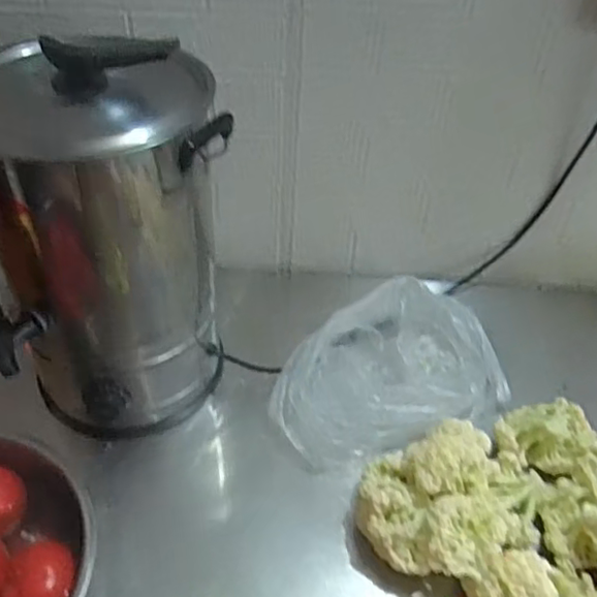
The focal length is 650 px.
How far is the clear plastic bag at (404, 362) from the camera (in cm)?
81.7
